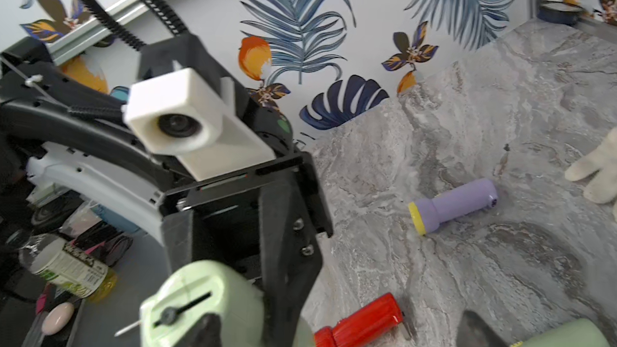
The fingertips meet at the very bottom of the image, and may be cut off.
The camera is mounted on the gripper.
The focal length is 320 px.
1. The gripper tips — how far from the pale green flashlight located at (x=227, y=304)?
50 mm
